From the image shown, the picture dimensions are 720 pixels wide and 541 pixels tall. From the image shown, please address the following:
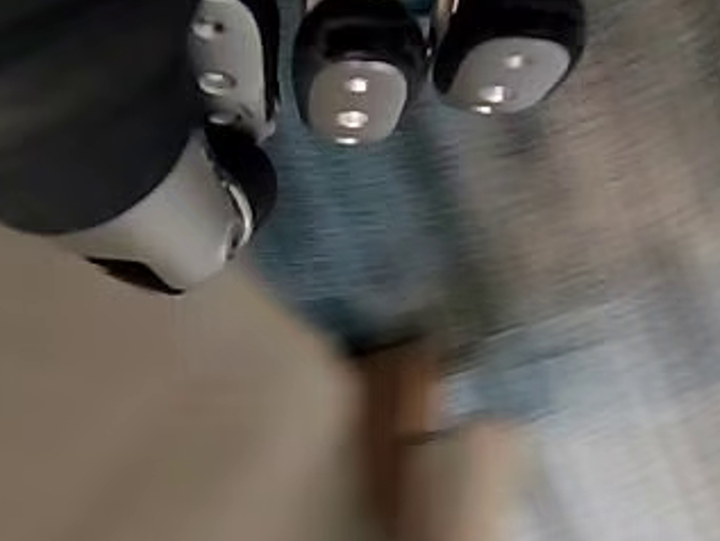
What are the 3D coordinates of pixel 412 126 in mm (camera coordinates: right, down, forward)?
(38, -107, 505)

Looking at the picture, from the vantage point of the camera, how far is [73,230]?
0.09 metres

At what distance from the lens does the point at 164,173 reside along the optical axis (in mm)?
84

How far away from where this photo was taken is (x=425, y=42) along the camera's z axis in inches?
4.39

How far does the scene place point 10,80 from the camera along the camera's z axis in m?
0.06

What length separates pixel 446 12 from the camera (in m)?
0.10

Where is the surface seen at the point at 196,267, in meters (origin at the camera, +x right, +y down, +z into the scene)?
(-0.026, -0.001, 0.107)

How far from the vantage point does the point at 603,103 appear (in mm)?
489

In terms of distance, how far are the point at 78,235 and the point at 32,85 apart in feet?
0.10

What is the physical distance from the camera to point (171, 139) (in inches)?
3.16

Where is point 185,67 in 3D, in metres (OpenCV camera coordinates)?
(-0.019, -0.022, 0.073)

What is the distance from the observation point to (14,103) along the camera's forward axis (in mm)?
60

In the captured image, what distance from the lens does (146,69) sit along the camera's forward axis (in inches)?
2.60
